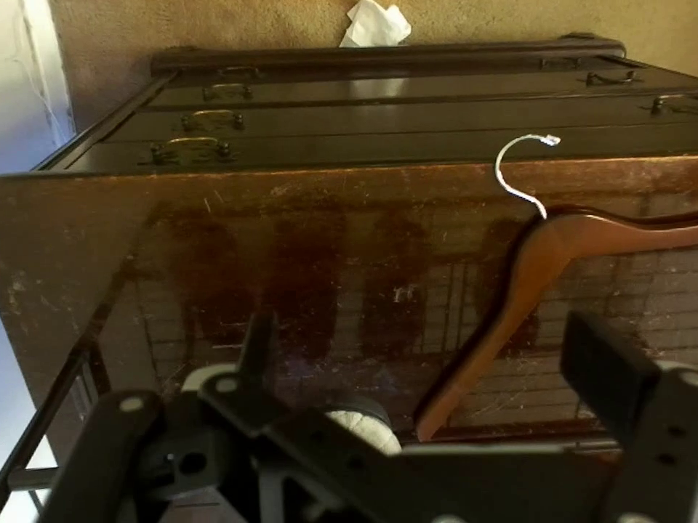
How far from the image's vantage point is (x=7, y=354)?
885 mm

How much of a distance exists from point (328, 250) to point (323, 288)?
3.8cm

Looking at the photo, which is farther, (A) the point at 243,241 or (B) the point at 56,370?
(B) the point at 56,370

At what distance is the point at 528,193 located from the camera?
446mm

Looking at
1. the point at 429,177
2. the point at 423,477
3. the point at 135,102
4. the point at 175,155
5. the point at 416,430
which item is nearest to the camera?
the point at 423,477

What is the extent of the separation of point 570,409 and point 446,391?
14.4 centimetres

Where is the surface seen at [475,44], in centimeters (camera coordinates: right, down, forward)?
(24.6, -42.6, 106.5)

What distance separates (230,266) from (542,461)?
383 mm

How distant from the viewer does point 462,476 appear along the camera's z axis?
90 mm

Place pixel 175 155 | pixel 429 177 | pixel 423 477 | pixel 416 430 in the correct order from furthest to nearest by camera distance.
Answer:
pixel 416 430
pixel 175 155
pixel 429 177
pixel 423 477

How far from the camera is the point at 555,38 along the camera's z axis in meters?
1.160

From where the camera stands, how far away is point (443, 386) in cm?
52.5

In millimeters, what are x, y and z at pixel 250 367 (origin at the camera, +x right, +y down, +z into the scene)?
(-23, 25, 125)

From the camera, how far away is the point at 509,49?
1047 mm

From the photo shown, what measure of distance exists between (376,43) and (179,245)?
0.812m

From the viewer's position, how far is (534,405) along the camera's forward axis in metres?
0.558

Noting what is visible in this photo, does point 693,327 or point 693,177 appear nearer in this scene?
point 693,177

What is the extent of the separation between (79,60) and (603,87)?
3.240 ft

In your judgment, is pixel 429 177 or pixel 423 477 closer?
pixel 423 477

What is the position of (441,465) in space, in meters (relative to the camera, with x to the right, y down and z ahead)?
(0.016, 0.035, 0.092)

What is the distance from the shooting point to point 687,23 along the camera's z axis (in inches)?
46.36

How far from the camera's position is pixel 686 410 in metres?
0.102

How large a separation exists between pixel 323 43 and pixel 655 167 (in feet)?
2.699
